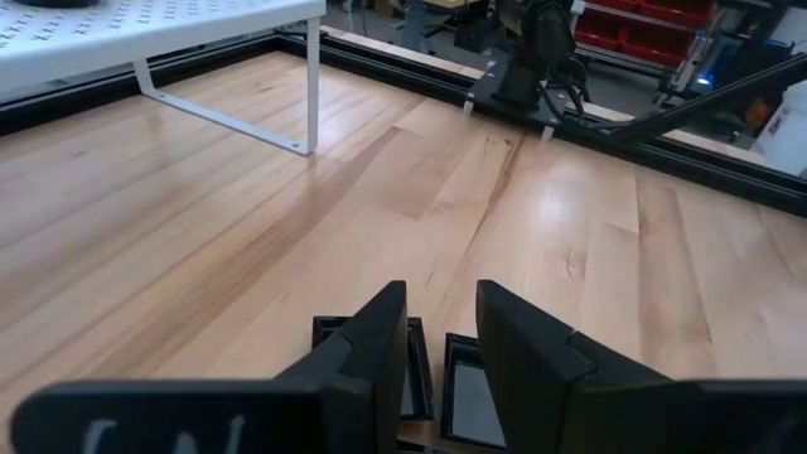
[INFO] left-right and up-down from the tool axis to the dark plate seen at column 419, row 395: left 0.004 m; down 0.096 m
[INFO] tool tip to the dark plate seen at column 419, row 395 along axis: 0.072 m
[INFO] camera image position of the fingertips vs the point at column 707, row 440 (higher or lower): higher
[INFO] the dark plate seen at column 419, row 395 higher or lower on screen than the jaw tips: lower
